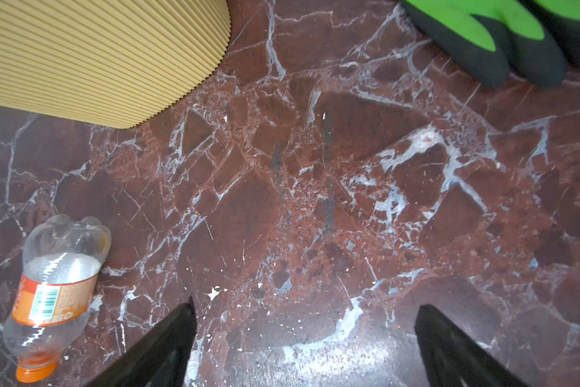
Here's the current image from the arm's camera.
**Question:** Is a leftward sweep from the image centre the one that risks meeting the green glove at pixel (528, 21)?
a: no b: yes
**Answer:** a: no

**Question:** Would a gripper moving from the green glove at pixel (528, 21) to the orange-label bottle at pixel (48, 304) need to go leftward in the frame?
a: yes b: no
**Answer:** a: yes

